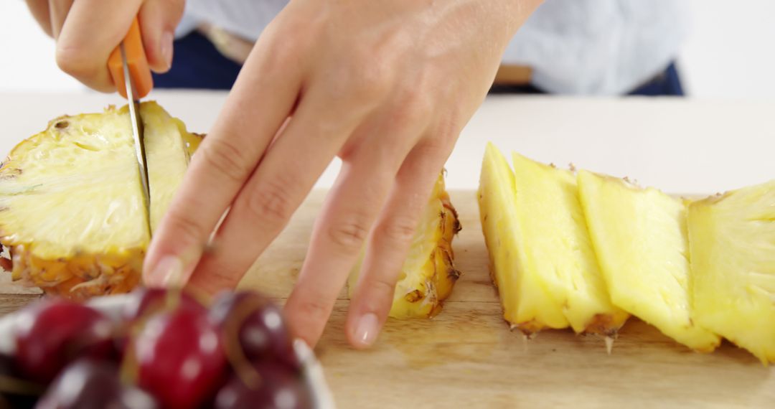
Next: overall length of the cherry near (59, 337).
approx. 0.025 metres

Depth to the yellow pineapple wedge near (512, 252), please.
approx. 0.422 metres

